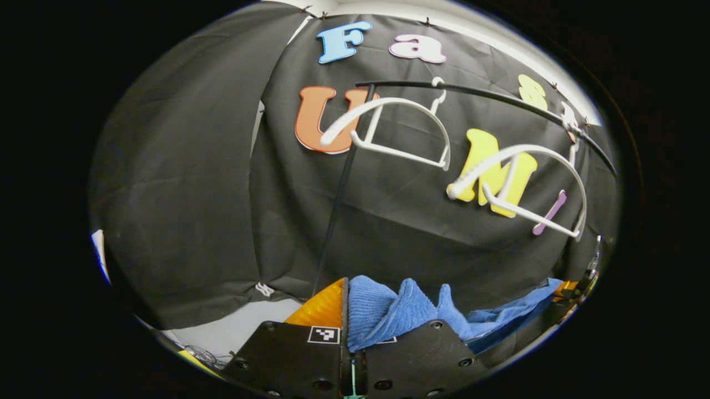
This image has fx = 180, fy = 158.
What's the length of the vector from point <485, 180> to point <284, 201>? (in cm) No need to be exact.
=> 73 centimetres
camera to point <439, 277> distance pls
(in cm) No need to be exact.
=> 60 centimetres
Between point <284, 139> and point <474, 107>, which is nearer the lens?
=> Point <474, 107>
From where this photo was taken, how far away is point <485, 180>? (in cm) No need to be exact.
=> 45 centimetres
